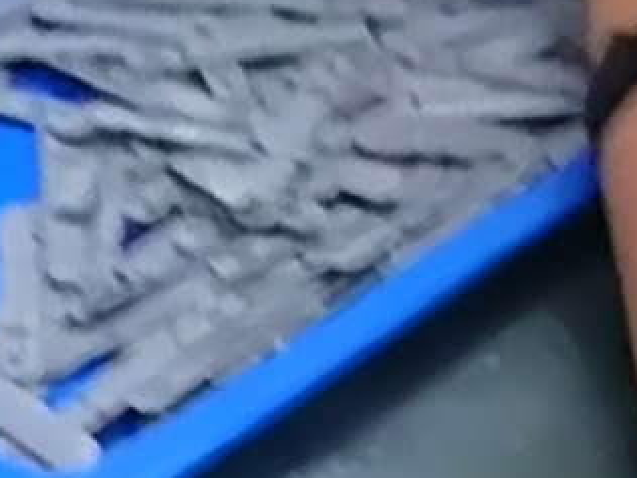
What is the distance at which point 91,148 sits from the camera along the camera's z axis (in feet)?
1.863

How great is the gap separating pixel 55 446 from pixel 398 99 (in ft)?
0.647

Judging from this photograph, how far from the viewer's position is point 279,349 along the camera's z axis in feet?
1.604

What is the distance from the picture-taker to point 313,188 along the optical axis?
54.0 centimetres

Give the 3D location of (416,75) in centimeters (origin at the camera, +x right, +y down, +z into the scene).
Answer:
(3.7, -6.3, 58.8)

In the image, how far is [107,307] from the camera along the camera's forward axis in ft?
1.665

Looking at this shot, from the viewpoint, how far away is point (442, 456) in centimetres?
48.0

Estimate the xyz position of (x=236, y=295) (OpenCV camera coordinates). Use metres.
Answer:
(-0.027, 0.019, 0.503)

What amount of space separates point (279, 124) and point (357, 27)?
6.0cm

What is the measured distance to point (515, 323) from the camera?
1.653ft

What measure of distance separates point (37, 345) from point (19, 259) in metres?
0.045

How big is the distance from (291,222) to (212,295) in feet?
0.137

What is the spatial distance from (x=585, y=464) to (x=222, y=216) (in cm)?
15.1

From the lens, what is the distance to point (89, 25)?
24.97 inches

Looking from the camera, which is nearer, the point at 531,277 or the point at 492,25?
the point at 531,277

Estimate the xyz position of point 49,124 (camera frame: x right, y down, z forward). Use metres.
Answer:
(-0.106, -0.046, 0.587)

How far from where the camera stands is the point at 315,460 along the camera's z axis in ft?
1.566

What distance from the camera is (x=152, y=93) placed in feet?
1.927

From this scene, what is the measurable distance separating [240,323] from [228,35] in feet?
0.519
